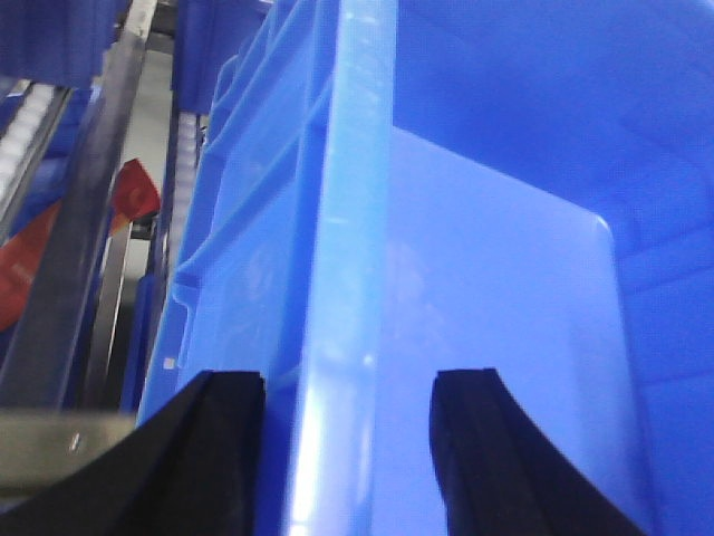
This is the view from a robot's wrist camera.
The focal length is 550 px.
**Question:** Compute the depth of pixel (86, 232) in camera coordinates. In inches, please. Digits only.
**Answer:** 18.8

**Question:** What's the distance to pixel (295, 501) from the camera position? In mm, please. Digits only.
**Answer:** 90

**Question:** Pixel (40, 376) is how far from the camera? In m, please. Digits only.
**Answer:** 0.354

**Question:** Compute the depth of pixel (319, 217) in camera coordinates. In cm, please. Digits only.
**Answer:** 11.2

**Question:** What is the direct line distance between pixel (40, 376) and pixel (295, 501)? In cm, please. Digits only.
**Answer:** 32.6

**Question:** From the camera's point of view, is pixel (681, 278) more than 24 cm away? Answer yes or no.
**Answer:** Yes.

